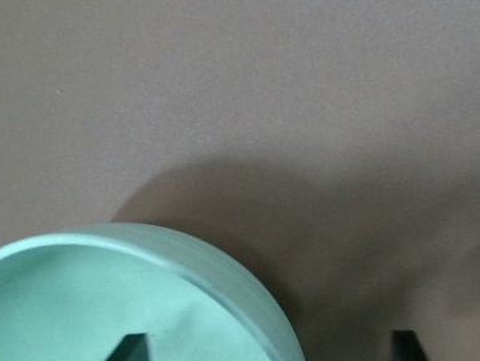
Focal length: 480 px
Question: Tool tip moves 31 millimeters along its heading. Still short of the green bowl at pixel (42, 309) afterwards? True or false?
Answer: False.

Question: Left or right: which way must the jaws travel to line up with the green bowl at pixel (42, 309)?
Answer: Left.

